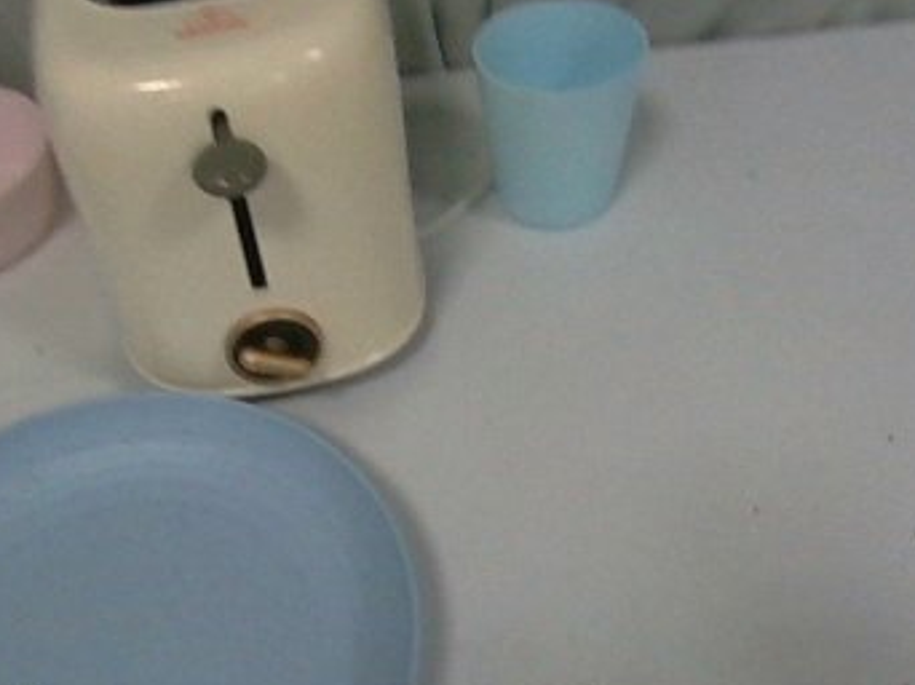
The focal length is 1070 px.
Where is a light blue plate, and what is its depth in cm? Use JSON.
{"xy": [172, 565], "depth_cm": 41.2}
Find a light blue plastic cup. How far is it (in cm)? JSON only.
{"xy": [557, 60], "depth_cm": 50.5}
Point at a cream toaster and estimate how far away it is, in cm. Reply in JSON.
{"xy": [226, 119], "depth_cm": 34.7}
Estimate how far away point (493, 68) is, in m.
0.49
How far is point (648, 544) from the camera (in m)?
0.40
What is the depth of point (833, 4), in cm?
58.5
